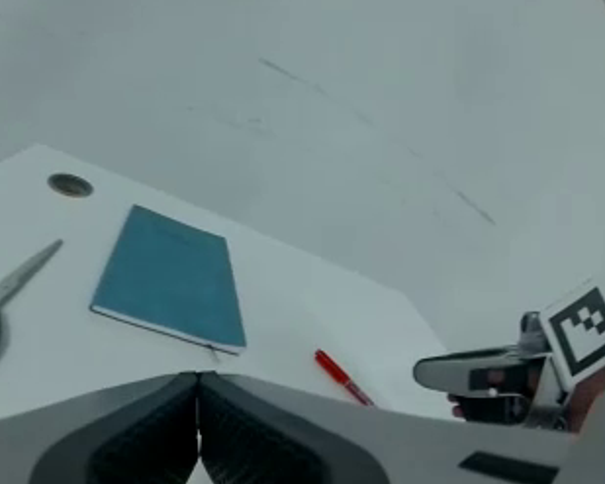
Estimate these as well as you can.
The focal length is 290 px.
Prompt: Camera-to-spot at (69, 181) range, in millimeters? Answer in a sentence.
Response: The depth of the spot at (69, 181) is 325 millimetres.

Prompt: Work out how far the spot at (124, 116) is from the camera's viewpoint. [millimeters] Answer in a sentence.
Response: The spot at (124, 116) is at a depth of 554 millimetres.

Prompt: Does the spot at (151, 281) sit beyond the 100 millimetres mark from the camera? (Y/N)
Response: Y

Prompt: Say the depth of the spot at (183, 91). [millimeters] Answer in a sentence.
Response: From the lens, the spot at (183, 91) is about 577 millimetres away.

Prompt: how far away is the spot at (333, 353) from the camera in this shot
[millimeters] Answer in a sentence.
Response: The distance between the lens and the spot at (333, 353) is 388 millimetres.

